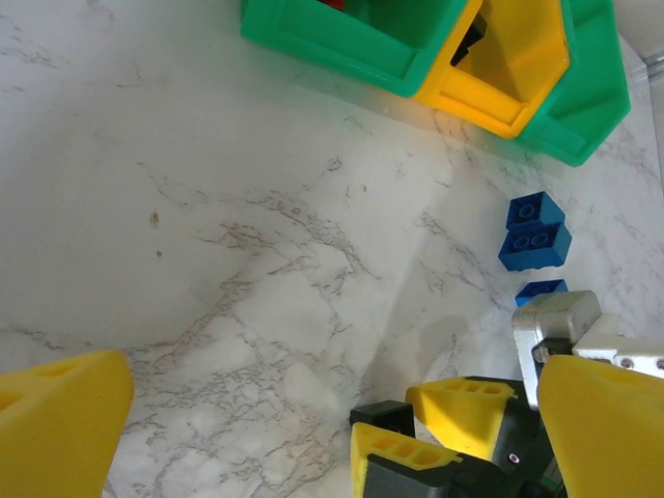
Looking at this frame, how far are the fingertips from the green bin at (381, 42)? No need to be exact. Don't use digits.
Twenty-one centimetres

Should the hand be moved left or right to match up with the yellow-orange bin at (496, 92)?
Right

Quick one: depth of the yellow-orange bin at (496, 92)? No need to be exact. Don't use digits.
Thirty centimetres

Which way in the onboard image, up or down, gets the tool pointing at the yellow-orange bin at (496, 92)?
Up

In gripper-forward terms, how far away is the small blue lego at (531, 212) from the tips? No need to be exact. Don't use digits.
Twenty-five centimetres

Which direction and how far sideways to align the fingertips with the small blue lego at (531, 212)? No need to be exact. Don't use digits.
Seventeen centimetres right

